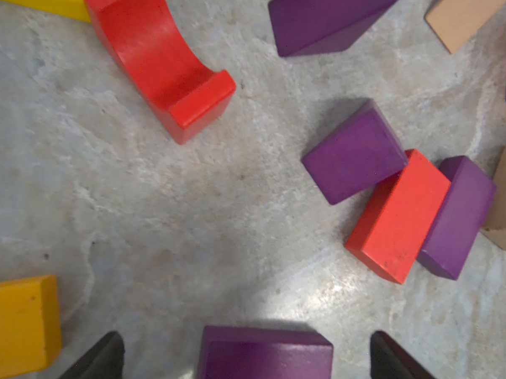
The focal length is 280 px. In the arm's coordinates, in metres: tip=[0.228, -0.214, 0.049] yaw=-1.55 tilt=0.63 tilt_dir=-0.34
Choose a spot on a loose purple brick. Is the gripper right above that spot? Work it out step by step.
Loose purple brick: at (265, 370)
Where the gripper would land: (228, 306)
Gap right in the image ~ 0.014 m
Gap up in the image ~ -0.021 m
Image right, in the arm's axes = (cos(yaw), sin(yaw)) = (cos(-1.55), sin(-1.55)) = (0.021, -1.000)
Image up, in the arm's axes = (-sin(yaw), cos(yaw)) = (1.000, 0.021)
Move = gap right * image right + gap up * image up = 0.014 * (0.021, -1.000) + (-0.021) * (1.000, 0.021) = (-0.021, -0.014) m
New position = tip + move = (0.228, -0.214) + (-0.021, -0.014) = (0.207, -0.228) m
Distance to move = sqrt((-0.021)**2 + (-0.014)**2) = 0.025 m
Lined up (within 0.02 m)? 0.025 >= 0.02, so no
